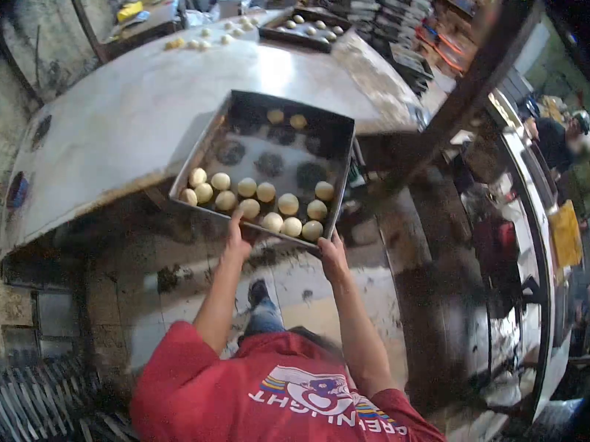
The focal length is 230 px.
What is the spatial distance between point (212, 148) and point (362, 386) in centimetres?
74.6

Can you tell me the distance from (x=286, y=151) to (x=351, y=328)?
0.506 m

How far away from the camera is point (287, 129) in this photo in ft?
2.160

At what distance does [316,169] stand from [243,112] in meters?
0.300

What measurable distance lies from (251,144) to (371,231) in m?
1.139

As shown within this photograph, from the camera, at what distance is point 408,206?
1494 millimetres

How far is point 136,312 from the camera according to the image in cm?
125.9

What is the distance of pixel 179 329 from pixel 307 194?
455 millimetres

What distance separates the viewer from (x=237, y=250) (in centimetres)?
49.0

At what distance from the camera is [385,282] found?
4.746 ft

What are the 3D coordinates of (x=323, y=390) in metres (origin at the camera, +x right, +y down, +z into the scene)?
(0.043, 0.231, 0.244)

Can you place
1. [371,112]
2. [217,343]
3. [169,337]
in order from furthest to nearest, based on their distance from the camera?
[371,112] → [217,343] → [169,337]

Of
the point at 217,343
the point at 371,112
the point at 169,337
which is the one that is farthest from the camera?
the point at 371,112

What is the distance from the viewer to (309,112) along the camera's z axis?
647 millimetres

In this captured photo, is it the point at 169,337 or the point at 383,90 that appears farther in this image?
the point at 383,90

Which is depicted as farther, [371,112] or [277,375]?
[371,112]

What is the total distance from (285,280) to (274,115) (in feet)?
3.433

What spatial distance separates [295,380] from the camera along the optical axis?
10.24 inches

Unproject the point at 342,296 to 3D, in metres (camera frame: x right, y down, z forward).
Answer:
(0.100, 0.155, 0.444)

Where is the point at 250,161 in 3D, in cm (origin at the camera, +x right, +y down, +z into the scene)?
(-13.0, -17.6, 64.0)

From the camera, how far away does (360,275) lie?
1.459 metres

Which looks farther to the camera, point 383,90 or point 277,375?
point 383,90

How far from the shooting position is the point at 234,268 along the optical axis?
1.555 ft
